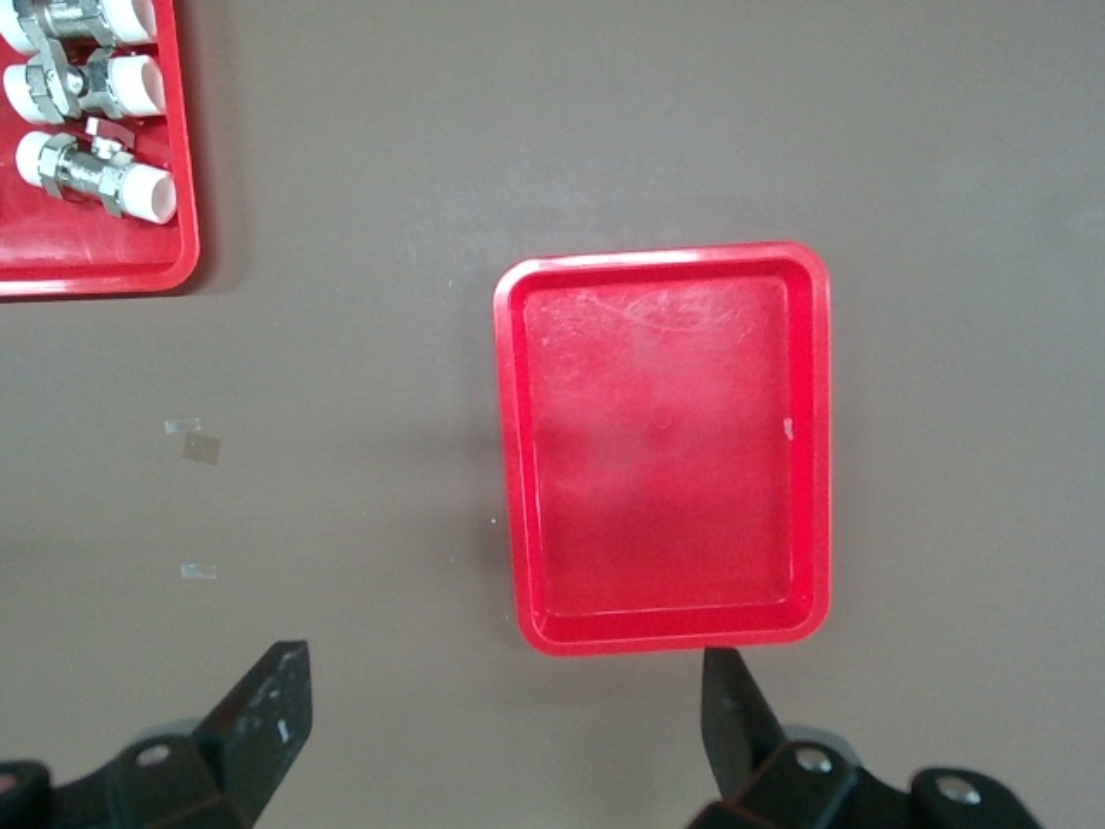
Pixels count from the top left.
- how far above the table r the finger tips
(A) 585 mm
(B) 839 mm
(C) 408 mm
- (C) 408 mm
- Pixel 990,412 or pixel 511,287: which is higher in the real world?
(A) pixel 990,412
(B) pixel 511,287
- (B) pixel 511,287
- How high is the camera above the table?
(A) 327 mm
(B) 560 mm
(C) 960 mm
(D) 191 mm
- (B) 560 mm
